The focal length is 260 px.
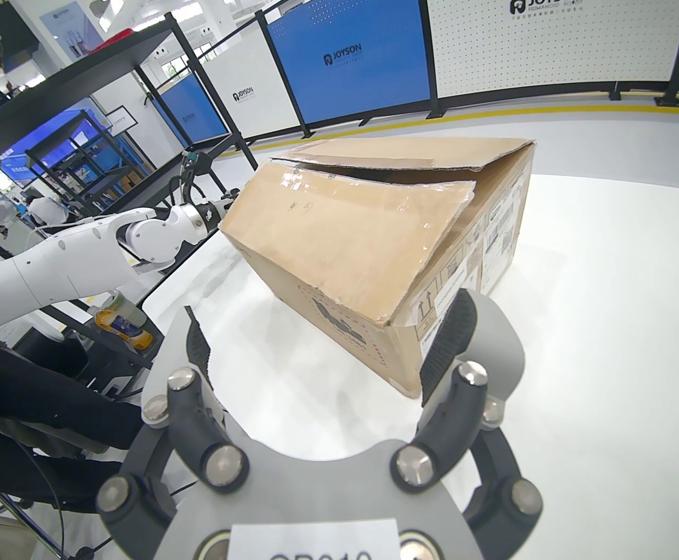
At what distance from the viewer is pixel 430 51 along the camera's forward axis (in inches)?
70.59

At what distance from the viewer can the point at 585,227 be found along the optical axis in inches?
12.55

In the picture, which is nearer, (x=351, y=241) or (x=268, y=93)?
(x=351, y=241)

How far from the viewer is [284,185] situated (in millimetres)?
318

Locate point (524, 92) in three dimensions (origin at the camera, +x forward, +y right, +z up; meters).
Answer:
(1.683, 1.441, 1.393)

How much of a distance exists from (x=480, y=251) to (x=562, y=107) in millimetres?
2269

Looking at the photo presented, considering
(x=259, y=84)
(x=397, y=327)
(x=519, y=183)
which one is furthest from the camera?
(x=259, y=84)

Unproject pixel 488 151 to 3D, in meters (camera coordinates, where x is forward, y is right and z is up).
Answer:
(0.202, 0.135, 0.109)

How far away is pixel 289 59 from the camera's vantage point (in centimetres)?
236.9

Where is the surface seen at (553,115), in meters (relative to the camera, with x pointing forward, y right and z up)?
(1.516, 1.492, 1.109)

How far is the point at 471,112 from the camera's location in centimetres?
191.6

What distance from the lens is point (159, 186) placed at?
2.561 ft

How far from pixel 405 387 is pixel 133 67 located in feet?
4.081

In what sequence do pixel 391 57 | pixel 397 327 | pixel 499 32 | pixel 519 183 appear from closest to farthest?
pixel 397 327 < pixel 519 183 < pixel 499 32 < pixel 391 57

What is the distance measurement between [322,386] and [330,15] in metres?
2.805

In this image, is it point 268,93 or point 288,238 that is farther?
point 268,93

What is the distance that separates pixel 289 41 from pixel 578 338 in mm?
3091

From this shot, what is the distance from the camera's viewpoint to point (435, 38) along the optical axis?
5.649 feet

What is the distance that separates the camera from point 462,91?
1897mm

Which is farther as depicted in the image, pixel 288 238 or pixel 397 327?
pixel 288 238

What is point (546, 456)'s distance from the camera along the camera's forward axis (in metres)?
0.214

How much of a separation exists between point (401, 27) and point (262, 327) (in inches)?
98.18

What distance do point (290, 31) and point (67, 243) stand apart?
111.51 inches
